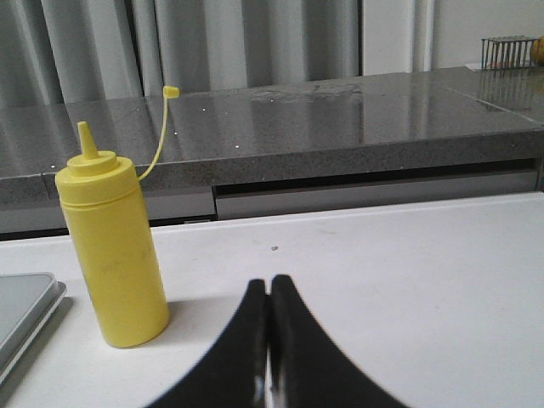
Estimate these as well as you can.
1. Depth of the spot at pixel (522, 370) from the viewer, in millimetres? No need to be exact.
323
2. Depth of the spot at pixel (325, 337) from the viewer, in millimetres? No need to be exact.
83
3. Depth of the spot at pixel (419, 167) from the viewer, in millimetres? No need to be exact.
570
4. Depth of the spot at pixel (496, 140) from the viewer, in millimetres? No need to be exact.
559
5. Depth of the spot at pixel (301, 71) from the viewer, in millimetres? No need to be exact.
1138
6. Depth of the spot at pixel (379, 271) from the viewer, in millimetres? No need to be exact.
460
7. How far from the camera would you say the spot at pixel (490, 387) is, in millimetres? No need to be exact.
312
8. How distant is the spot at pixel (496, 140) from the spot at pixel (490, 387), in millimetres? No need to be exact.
354
